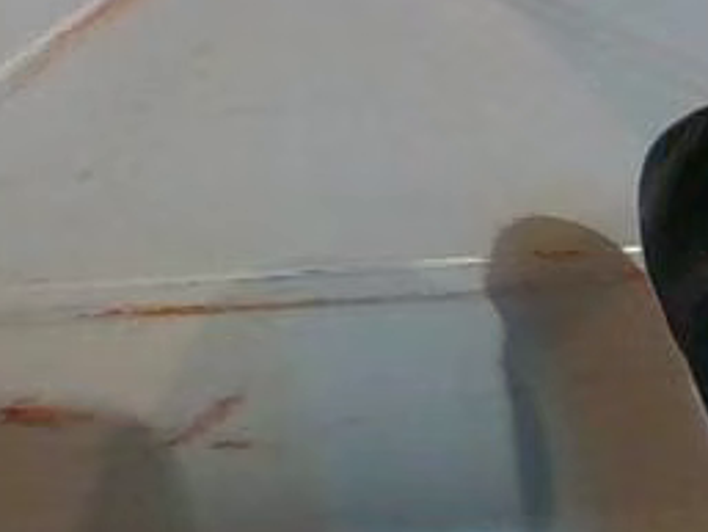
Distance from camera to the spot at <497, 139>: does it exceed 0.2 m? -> No
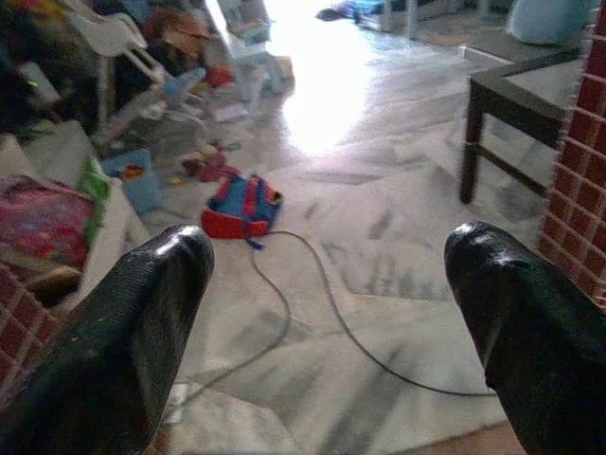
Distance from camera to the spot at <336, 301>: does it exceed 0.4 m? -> Yes
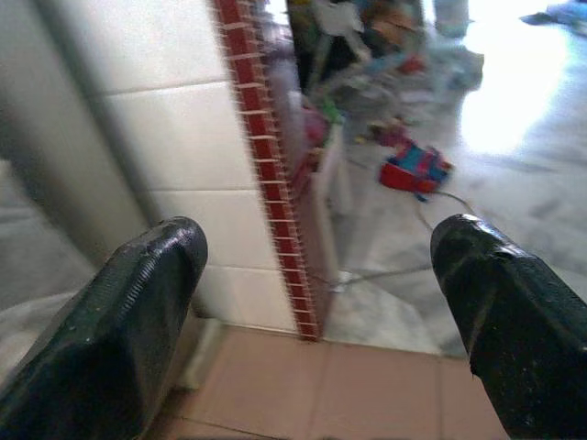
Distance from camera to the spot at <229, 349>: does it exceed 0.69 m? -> Yes
